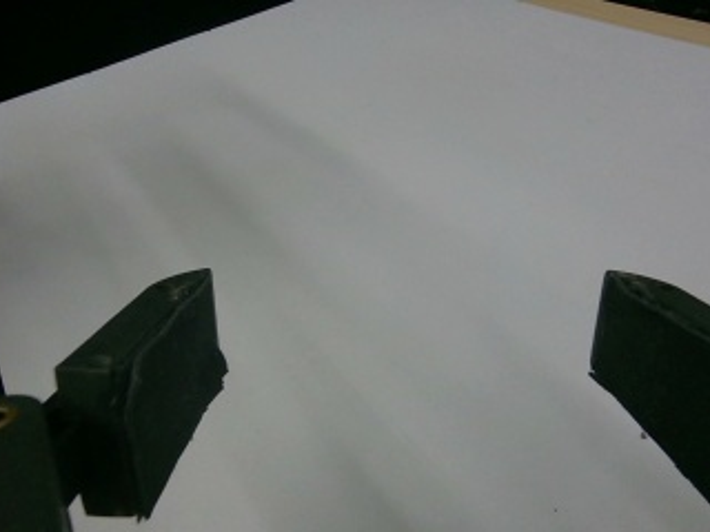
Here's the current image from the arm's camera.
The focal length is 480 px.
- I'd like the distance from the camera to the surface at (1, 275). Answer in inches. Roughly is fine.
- 11 in, roughly.
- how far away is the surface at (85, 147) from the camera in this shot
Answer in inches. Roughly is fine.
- It's roughly 14 in from the lens.
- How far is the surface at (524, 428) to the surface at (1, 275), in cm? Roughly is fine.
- That's roughly 28 cm.
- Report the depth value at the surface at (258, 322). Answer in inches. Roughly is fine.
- About 9 in.
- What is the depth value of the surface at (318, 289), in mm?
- Depth: 236 mm.
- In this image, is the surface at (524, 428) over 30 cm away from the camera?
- No
